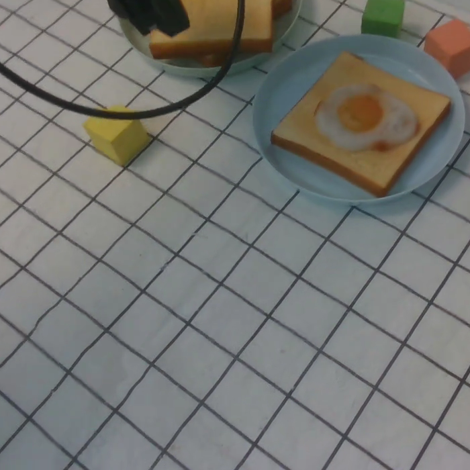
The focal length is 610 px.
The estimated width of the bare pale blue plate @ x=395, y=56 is 7 inches.
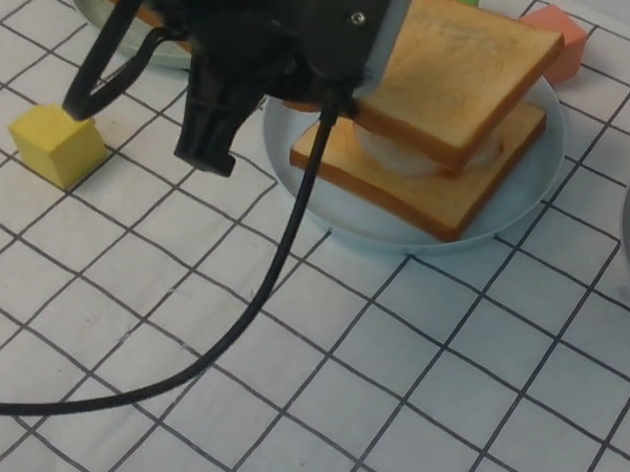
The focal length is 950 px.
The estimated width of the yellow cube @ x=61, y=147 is 2 inches.
